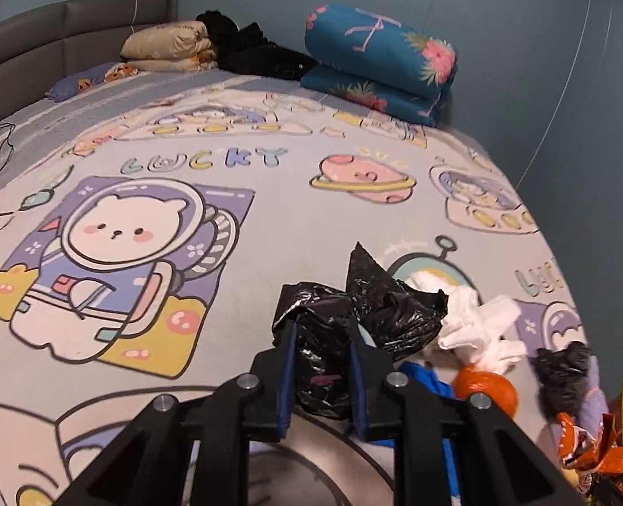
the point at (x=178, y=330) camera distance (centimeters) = 17.7
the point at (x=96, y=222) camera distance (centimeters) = 23.6
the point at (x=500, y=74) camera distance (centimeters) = 98.0
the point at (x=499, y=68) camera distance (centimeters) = 96.3
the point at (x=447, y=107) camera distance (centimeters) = 122.8
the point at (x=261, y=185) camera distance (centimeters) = 34.1
